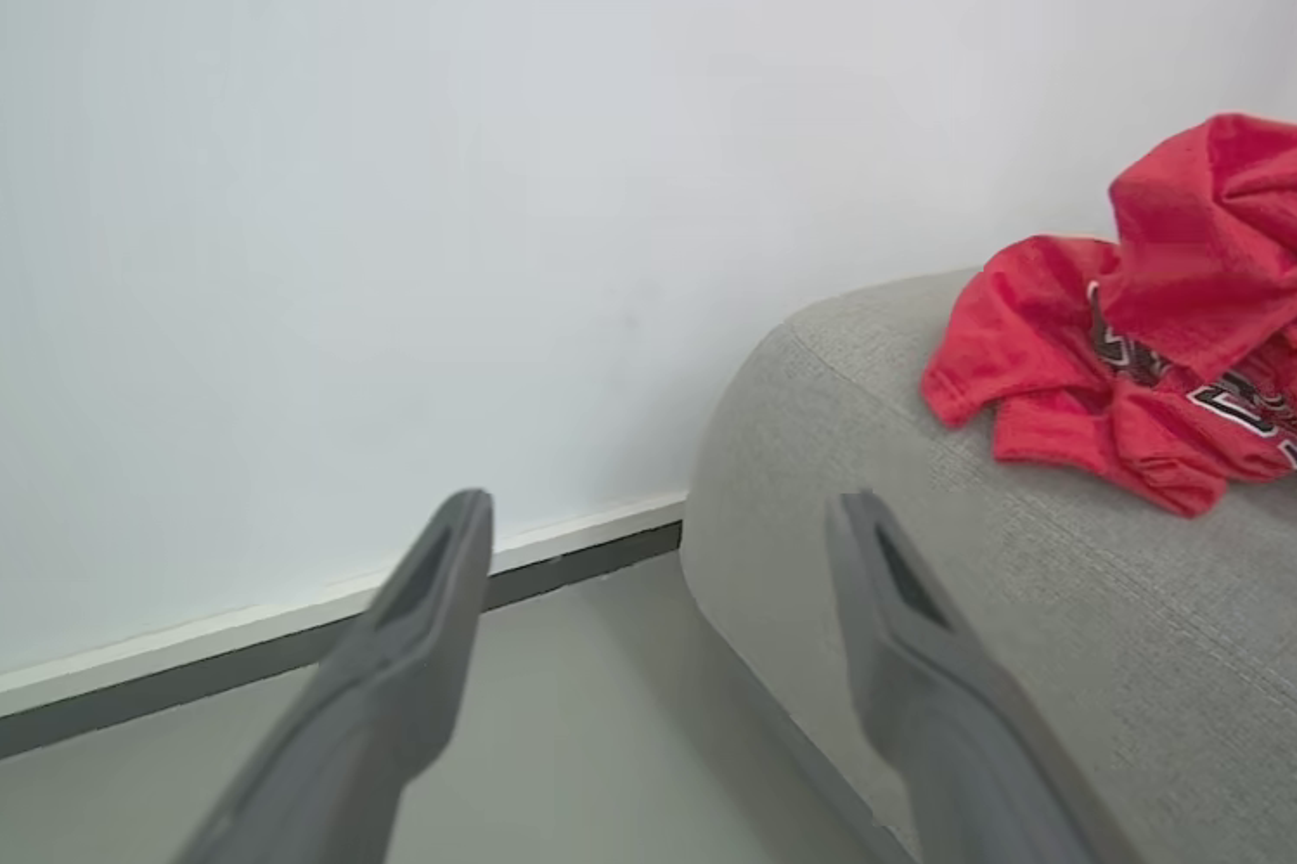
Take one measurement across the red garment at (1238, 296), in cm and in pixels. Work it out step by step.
True size ≈ 17.2 cm
Edges: (1224, 486), (1252, 119)
Size in pixels = √((1252 − 1224)² + (486 − 119)²) = 368 px
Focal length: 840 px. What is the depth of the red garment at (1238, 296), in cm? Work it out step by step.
Distance = focal length × true size / size in pixels = 840 × 17.2 / 368 = 39.3 cm
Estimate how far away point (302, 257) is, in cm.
49.0
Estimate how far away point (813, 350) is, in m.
0.522
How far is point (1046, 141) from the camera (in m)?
0.799
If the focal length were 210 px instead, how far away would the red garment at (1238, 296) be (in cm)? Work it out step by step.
Distance = focal length × true size / size in pixels = 210 × 17.2 / 368 = 9.8 cm
